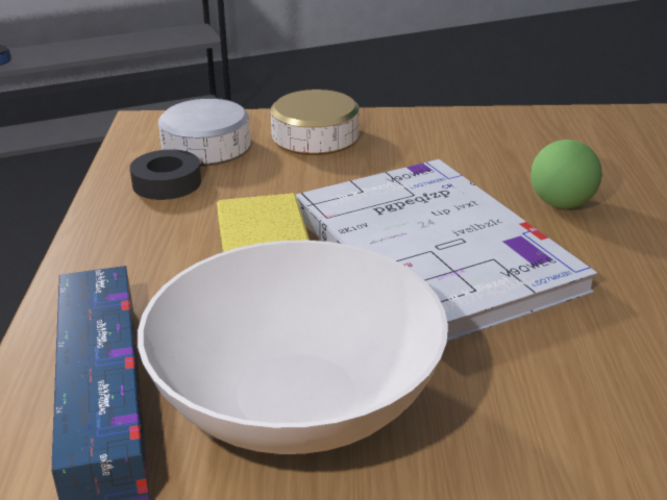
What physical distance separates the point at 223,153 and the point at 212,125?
2.8 centimetres

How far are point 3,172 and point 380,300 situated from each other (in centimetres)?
207.2

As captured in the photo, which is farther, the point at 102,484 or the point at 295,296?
the point at 295,296

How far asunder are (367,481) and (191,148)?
16.26 inches

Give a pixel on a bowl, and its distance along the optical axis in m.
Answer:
(293, 344), 0.578 m

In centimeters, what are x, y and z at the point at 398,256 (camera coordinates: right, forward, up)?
(4.8, 64.7, -0.5)

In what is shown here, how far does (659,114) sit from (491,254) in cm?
36.4

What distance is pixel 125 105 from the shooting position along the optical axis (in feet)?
9.16

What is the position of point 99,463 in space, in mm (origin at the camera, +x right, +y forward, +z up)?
(-119, 446, -108)

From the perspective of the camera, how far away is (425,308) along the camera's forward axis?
53.8cm

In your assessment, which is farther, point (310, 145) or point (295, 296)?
point (310, 145)

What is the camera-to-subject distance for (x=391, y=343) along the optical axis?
0.56 m

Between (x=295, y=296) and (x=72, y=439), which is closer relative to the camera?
(x=72, y=439)

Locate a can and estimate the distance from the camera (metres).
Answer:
[315, 122], 0.812 metres

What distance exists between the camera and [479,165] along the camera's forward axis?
2.658 ft

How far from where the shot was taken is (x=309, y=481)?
48.4 centimetres

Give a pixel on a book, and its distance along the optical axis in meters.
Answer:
(450, 243), 0.662 meters

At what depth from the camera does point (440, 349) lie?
1.599 ft

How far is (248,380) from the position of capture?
21.66 inches

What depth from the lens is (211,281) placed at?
57.0cm
